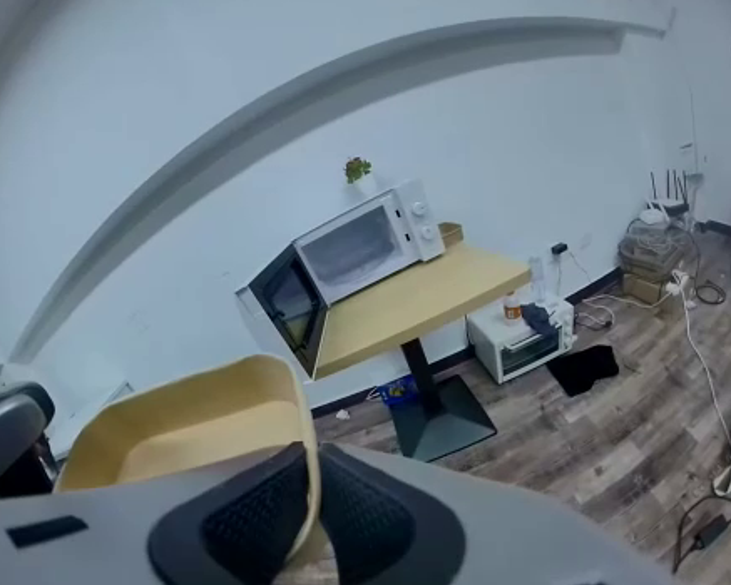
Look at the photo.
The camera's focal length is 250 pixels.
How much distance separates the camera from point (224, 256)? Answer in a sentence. It's 101.7 centimeters away.
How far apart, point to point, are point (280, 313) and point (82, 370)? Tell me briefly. About 195.2 centimeters.
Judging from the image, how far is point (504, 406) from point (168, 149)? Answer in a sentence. That's roughly 173.9 centimeters.
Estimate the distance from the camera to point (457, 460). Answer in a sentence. It's about 90.1 centimeters away.
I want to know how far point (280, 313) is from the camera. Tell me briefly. Looks like 48.3 centimeters.
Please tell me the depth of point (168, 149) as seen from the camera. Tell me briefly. Roughly 71.3 centimeters.
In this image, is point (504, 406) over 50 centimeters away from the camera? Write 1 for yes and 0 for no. 1
